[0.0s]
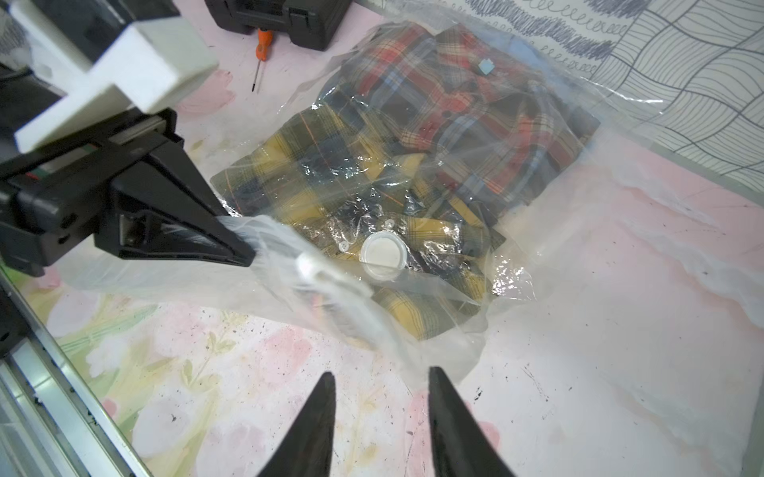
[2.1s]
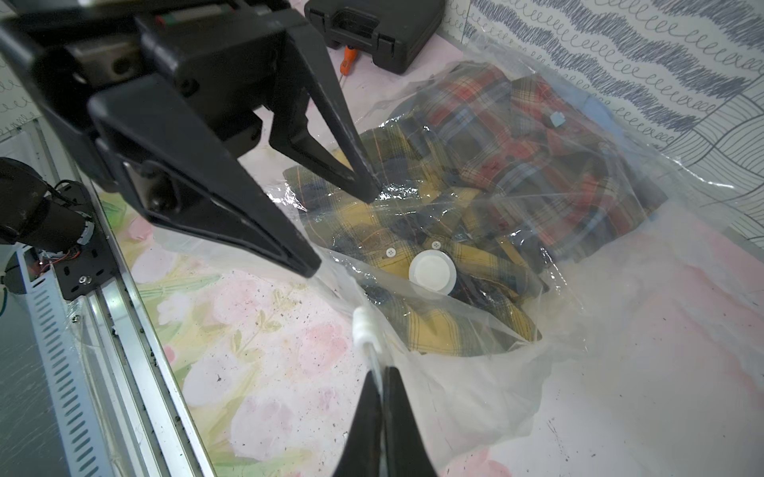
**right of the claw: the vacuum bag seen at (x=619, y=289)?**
yep

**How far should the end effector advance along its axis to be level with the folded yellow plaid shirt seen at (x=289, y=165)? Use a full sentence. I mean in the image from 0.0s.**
Moving straight along its axis, the tool tip reaches the level of the folded yellow plaid shirt seen at (x=289, y=165) after 0.306 m.

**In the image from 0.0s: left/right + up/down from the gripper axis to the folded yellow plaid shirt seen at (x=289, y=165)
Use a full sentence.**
The planar move that aligns the end effector with the folded yellow plaid shirt seen at (x=289, y=165) is 0.125 m left and 0.002 m up.

